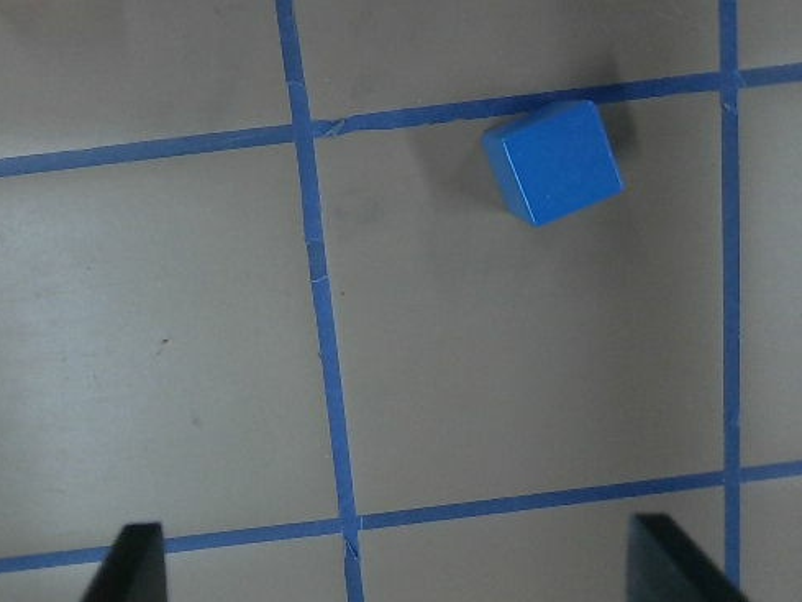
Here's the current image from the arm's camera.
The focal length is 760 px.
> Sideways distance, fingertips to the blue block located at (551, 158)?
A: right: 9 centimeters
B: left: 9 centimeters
A: right: 9 centimeters
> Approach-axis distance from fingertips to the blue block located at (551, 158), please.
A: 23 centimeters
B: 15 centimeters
A: 23 centimeters
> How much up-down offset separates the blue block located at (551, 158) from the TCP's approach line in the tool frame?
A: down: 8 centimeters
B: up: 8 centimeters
B: up: 8 centimeters
